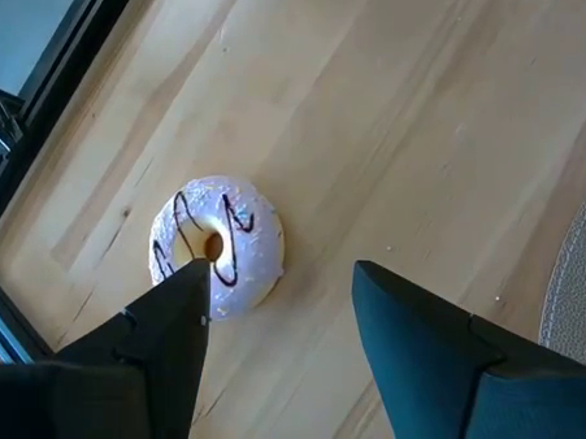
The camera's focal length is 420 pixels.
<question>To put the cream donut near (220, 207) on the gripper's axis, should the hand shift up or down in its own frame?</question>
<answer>down</answer>
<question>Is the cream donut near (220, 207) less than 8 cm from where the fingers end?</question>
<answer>no</answer>
